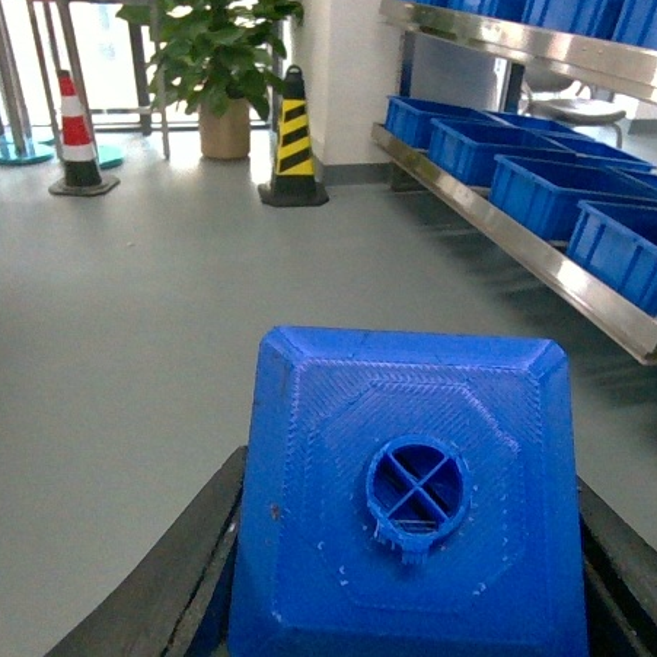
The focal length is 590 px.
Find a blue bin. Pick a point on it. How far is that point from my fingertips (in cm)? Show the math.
Where the fingertips would meet: pixel (399, 454), depth ≈ 10.0 cm
Blue bin: pixel (410, 526), depth ≈ 6.8 cm
Ahead = object depth - fingertip depth = 6.8 - 10.0 = -3.2 cm
Right of the fingertips ≈ -0.2 cm
Down from the fingertips ≈ 0.1 cm
Straight-line distance = √(ahead² + right² + down²) = √((-3.2)² + (-0.2)² + 0.1²) = 3.2 cm
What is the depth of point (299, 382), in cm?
7.6
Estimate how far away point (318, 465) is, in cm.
7.0
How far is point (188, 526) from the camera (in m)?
0.072
